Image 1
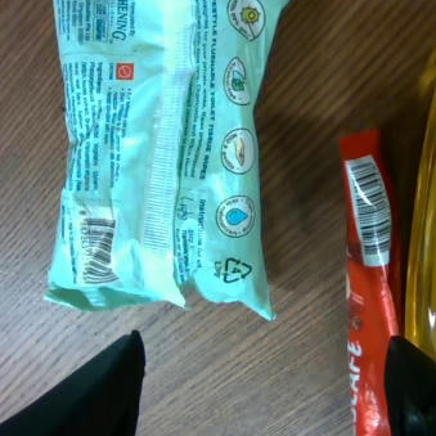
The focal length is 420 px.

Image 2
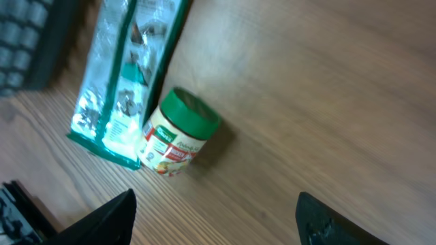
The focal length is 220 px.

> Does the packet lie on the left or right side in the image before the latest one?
right
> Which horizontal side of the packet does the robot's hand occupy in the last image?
right
